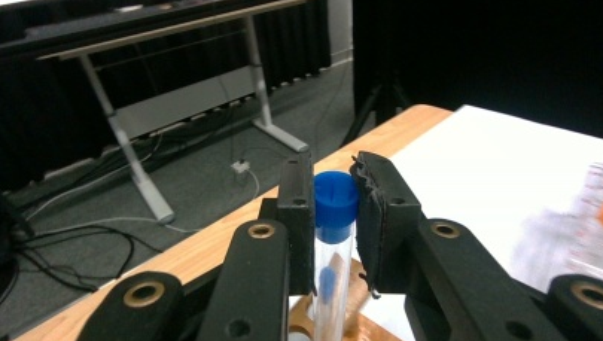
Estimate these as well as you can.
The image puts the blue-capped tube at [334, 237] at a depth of 0.099 meters.
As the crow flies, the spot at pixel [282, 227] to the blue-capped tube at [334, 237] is 0.032 meters.
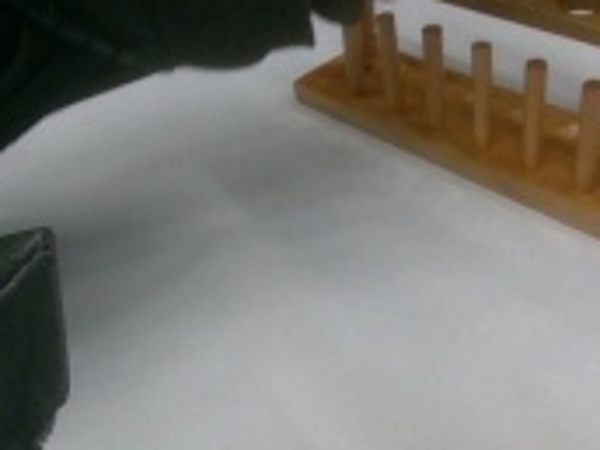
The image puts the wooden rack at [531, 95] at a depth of 0.336 meters.
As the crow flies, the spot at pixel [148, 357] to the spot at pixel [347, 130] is 0.184 meters.
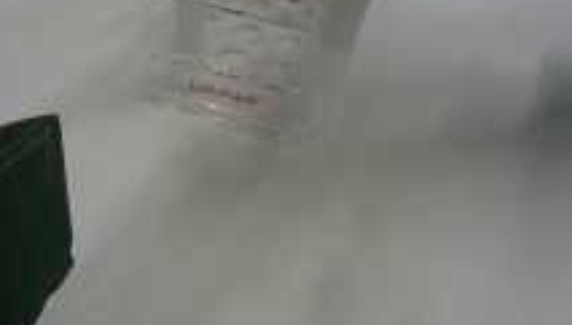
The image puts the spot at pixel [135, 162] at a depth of 0.283 meters.
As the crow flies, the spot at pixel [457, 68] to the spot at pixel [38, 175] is 0.331 meters.
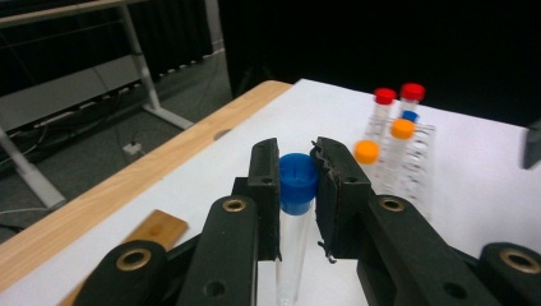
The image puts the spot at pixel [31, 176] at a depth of 1.323 meters.
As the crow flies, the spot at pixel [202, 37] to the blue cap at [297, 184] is 2.604 meters.
